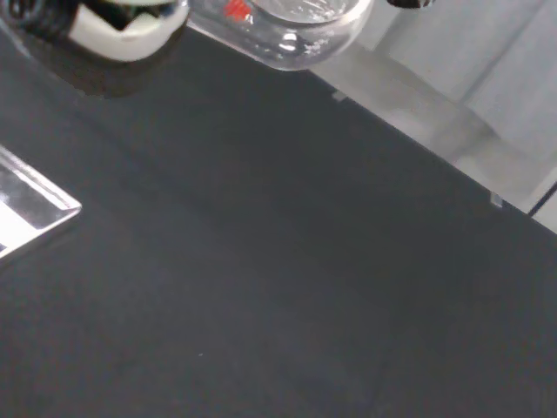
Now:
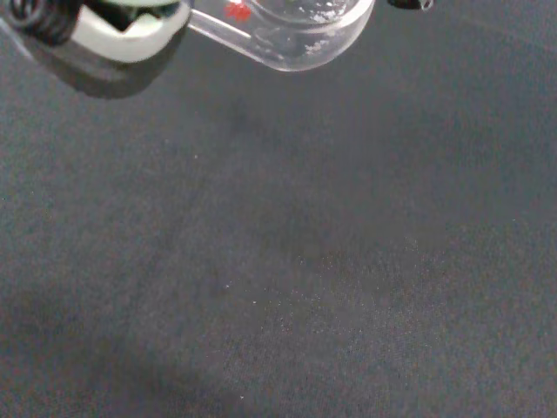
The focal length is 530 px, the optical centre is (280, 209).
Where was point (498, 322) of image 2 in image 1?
out of view
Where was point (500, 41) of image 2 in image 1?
[535, 348]
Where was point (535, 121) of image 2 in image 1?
out of view
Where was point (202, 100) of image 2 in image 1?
[361, 374]
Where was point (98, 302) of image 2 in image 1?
out of view
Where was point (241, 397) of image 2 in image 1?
out of view
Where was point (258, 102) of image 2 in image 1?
[390, 380]
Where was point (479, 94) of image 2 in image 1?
[517, 395]
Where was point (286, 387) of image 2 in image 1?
out of view
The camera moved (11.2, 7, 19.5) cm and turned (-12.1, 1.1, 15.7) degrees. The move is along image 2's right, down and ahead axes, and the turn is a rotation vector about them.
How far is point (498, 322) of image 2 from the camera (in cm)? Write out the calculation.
In image 1: out of view, so can't triangulate
Depth ~ 19.8 cm
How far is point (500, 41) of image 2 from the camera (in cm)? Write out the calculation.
In image 1: (535, 348)
Lens distortion: small
Corrected for the turn = (535, 348) rotated by (12.1, -1.1, -15.7) degrees = (530, 164)
Parallax in y = 164 - 41 = 123 px
Pixels from centre = 164 - 209 = -45 px
Depth = (focal length * move down - pixels from centre * move ahead) / parallax = (530 * 7 - (-45) * 19.5) / 123 = (3710 - (-877.5)) / 123 = 4587.5 / 123 = 37.3 cm
